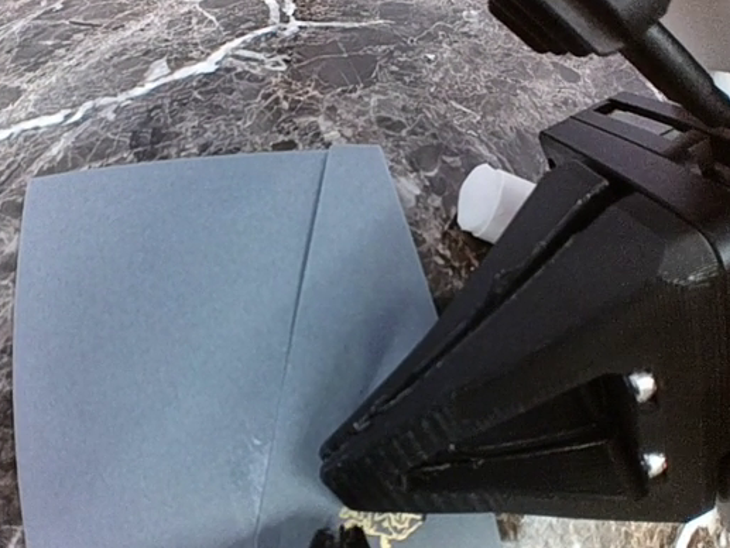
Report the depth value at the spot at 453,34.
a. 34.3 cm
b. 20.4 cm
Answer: b
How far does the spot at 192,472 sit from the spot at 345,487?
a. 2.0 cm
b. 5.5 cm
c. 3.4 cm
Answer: c
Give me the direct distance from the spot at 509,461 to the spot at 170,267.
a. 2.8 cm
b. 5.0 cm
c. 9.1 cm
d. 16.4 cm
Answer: c
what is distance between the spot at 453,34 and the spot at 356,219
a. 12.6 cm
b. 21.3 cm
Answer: a
